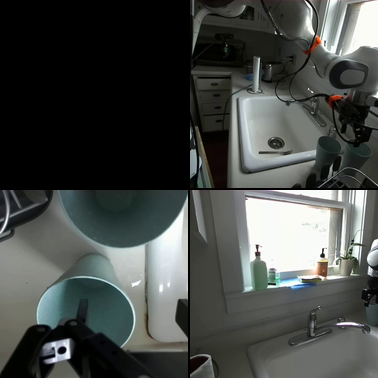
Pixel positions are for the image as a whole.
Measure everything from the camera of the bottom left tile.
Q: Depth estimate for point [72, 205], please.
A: Looks like 146 mm.
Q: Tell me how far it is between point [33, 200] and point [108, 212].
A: approx 89 mm
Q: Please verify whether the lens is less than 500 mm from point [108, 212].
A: Yep
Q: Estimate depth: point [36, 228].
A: Approximately 261 mm.
